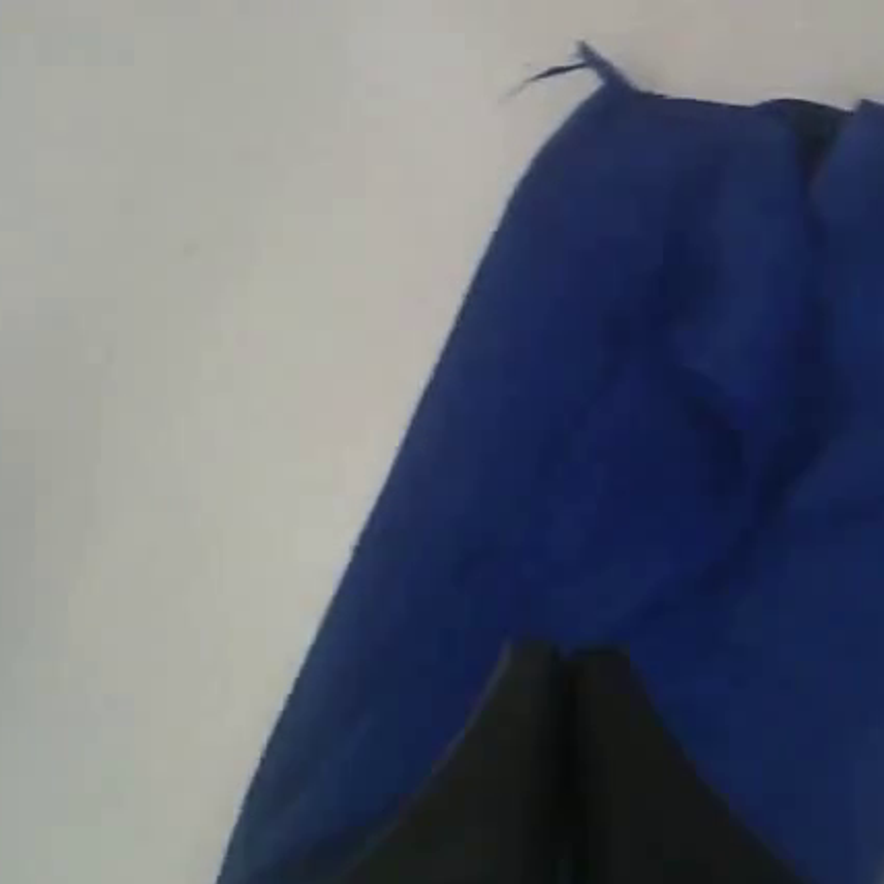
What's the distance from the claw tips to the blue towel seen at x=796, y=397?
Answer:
My estimate: 181 millimeters.
